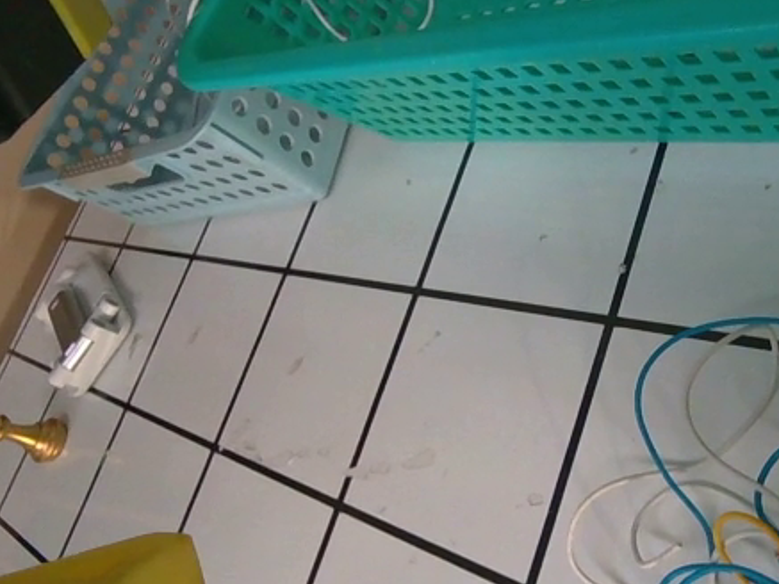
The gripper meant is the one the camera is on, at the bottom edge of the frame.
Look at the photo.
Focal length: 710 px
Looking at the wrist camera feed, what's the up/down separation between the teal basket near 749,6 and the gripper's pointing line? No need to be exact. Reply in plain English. In the gripper frame, the vertical correction needed to align with the teal basket near 749,6 is 0.06 metres up.
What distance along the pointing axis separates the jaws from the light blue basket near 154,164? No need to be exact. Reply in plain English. Counting only the direction the gripper points, the light blue basket near 154,164 is ahead of the jaw tips by 0.28 metres.
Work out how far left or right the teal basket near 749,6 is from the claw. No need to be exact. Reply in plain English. The TCP must translate sideways to align with the teal basket near 749,6, by 0.06 metres to the right.
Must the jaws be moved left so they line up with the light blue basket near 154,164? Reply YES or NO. YES
